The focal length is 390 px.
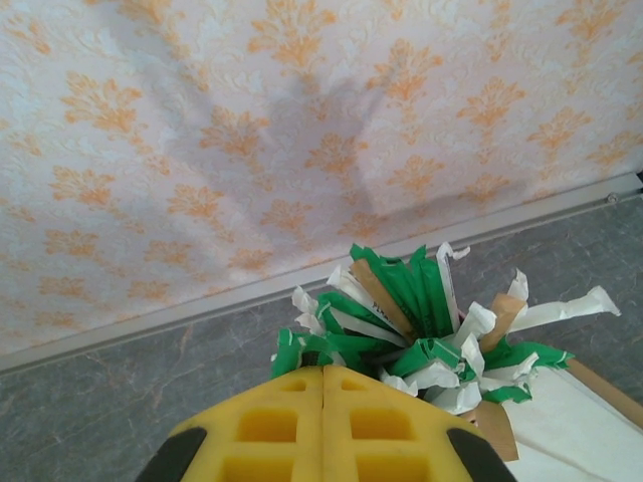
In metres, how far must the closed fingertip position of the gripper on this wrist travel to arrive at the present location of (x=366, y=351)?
0.213

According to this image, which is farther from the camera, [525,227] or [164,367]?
[164,367]

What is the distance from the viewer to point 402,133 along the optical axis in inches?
13.75

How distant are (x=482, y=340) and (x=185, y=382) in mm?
376

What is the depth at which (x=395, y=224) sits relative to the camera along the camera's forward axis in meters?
0.470

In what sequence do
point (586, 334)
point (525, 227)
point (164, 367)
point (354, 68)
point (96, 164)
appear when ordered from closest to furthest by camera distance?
point (354, 68), point (96, 164), point (586, 334), point (525, 227), point (164, 367)

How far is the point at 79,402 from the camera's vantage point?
49.3 centimetres

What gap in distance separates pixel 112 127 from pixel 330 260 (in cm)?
29.4

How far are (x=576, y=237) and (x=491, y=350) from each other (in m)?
0.280

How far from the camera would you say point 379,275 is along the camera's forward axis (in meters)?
0.264

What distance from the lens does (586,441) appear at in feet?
1.051

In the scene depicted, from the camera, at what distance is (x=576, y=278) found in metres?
0.404

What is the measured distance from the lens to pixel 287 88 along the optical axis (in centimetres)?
29.1

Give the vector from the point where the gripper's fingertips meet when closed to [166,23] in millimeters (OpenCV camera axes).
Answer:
(-97, -166, 144)

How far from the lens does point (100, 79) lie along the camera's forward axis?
0.259 meters

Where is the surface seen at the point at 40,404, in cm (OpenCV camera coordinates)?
(-37.1, 21.7, 50.7)

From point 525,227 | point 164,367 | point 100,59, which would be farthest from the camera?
point 164,367

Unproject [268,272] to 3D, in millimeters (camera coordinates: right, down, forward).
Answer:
(-74, 45, 513)

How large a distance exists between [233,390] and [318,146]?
291 millimetres

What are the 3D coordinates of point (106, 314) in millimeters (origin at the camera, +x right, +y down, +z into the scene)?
(-301, 106, 537)

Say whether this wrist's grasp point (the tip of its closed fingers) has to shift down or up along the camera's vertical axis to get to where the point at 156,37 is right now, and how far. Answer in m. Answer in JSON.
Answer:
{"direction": "up", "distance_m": 0.160}

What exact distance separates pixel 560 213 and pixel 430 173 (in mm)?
178

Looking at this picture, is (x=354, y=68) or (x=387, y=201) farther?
(x=387, y=201)

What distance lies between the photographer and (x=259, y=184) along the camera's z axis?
0.373 m

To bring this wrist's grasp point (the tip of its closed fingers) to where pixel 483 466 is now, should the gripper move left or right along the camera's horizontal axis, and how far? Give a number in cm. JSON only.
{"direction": "right", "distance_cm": 2.2}

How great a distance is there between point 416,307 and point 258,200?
19.5 centimetres
